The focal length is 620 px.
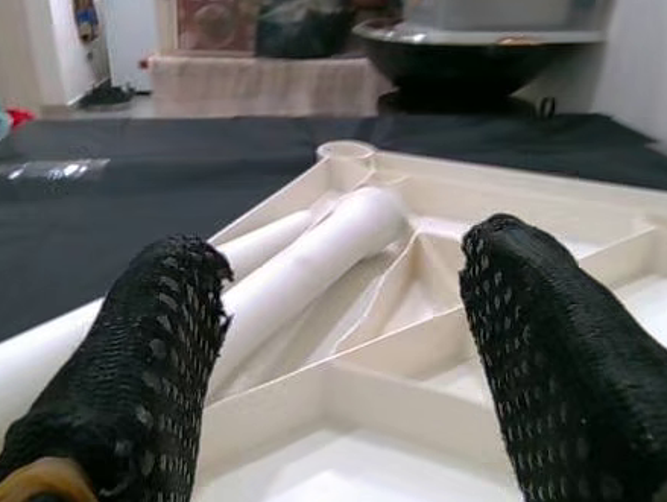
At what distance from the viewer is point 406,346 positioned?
26.2 centimetres

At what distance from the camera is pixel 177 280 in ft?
0.274

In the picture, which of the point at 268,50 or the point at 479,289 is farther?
the point at 268,50

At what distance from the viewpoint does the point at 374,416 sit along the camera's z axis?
237 millimetres

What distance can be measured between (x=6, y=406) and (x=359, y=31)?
86.6 centimetres

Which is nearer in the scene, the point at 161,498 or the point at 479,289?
the point at 161,498

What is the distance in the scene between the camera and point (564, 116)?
2.667ft

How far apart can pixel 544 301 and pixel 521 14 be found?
2.848ft

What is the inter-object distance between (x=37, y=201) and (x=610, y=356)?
1.800ft

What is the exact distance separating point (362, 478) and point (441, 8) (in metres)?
0.769

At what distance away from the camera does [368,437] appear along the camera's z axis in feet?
0.770

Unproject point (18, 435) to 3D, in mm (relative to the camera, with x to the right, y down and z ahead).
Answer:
(-31, 18, 59)

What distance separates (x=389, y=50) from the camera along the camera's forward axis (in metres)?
0.924

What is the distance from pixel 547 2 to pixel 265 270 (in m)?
0.703

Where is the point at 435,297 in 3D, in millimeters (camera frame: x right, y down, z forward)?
(54, 24, 334)

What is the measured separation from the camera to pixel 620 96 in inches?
31.86

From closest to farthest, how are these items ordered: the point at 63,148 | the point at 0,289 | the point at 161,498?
the point at 161,498, the point at 0,289, the point at 63,148

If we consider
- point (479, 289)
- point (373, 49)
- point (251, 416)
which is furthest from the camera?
point (373, 49)

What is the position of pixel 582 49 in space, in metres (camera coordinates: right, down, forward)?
(0.343, -0.279, 0.870)

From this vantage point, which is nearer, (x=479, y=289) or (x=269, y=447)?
(x=479, y=289)

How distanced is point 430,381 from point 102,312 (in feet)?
0.710

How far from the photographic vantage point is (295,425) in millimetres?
236

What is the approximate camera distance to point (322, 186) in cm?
47.1
